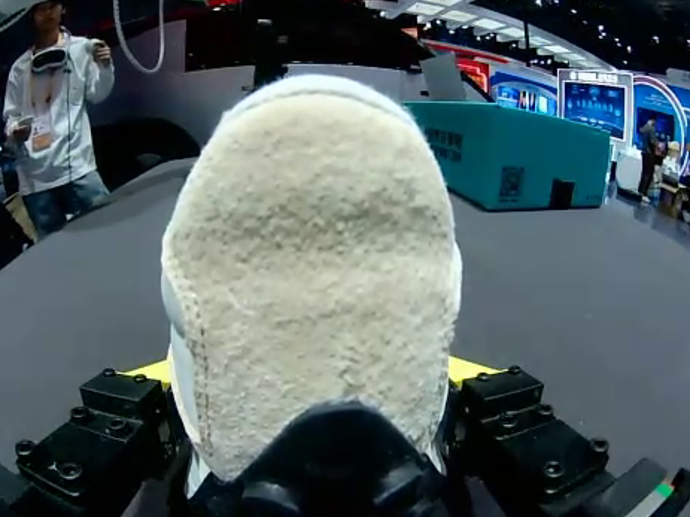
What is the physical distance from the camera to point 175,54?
1.897 metres

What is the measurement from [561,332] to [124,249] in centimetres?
38.6

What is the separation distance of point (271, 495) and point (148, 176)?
75.6 cm

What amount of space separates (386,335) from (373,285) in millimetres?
11

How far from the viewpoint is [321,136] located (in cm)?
5.7

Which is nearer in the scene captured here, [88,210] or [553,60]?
[88,210]

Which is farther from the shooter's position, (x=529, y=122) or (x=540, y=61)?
(x=540, y=61)

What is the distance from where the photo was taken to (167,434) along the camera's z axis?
71 mm

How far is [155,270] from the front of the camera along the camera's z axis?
0.768 ft

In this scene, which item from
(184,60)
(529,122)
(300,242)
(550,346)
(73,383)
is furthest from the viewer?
(184,60)

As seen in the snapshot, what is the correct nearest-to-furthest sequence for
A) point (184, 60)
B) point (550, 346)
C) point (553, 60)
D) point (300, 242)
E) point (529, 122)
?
point (300, 242) → point (550, 346) → point (529, 122) → point (184, 60) → point (553, 60)

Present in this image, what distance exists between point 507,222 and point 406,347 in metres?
0.348

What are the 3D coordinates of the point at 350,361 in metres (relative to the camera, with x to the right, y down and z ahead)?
(0.001, 0.020, 0.060)

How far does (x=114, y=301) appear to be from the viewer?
0.618ft

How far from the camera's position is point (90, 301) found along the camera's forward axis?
18.4cm

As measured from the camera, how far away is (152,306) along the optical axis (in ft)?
0.620

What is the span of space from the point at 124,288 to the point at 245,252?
0.706 feet

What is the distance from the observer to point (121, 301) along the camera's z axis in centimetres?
19.0

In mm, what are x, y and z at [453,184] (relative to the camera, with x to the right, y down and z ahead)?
(170, -113, 461)

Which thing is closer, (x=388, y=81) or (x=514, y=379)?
(x=514, y=379)

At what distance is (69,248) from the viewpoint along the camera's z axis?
10.52 inches

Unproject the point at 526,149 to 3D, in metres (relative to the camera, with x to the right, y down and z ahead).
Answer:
(0.248, -0.140, 0.357)
